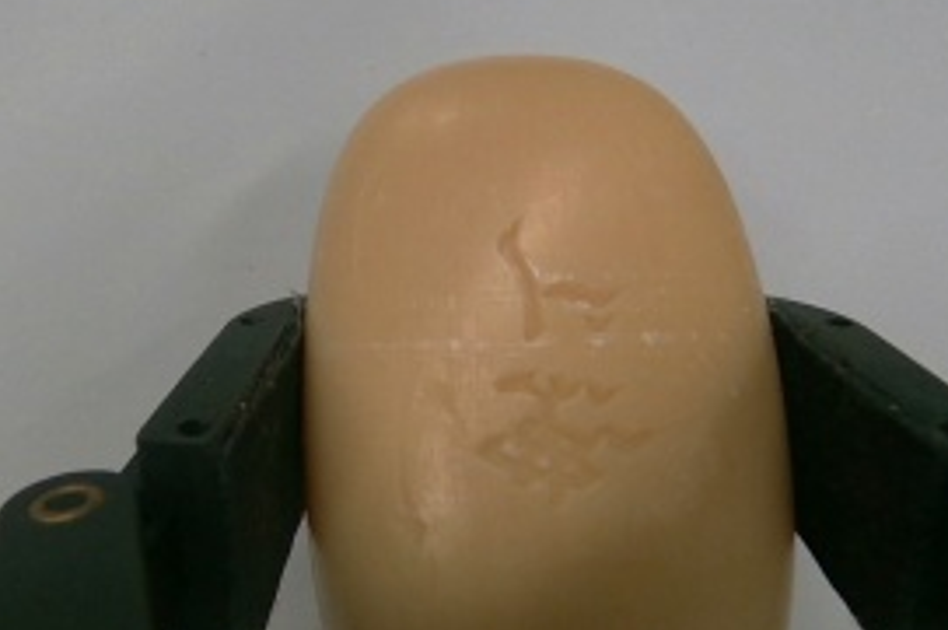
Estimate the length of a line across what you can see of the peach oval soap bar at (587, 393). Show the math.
Physical span ≈ 5.2 cm
Edges: (309, 393), (778, 393)
Apparent span = 778 - 309 = 469 px
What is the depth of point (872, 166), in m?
0.153
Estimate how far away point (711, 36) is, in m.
0.164
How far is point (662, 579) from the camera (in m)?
0.074
